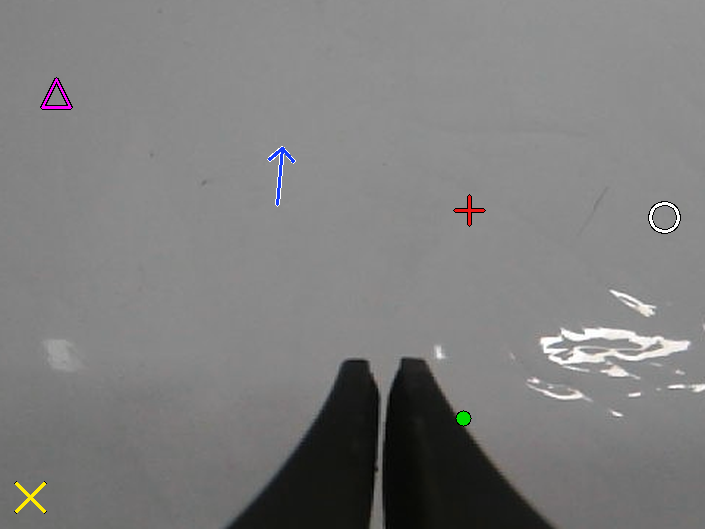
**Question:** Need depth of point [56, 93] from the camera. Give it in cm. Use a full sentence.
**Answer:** The distance between the lens and point [56, 93] is 21.0 centimeters.

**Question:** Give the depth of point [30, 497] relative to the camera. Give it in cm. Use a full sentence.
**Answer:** The camera is separated from point [30, 497] by 19.4 centimeters.

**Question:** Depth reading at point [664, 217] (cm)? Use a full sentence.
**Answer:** Relative to the camera, point [664, 217] sits at a depth of 19.5 centimeters.

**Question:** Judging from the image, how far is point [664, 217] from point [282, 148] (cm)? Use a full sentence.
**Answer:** Between point [664, 217] and point [282, 148], the distance is 10.8 centimeters.

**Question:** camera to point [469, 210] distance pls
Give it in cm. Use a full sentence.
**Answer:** Measured from the camera, point [469, 210] is 19.9 centimeters away.

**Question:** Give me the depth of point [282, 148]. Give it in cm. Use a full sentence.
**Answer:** Point [282, 148] lies at roughly 20.4 centimeters from the camera.

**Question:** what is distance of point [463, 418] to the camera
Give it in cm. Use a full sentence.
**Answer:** As far as I can tell, point [463, 418] is 19.0 centimeters from the camera.

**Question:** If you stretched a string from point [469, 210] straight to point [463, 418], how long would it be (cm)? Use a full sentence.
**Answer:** The actual distance between point [469, 210] and point [463, 418] is close to 5.6 centimeters.

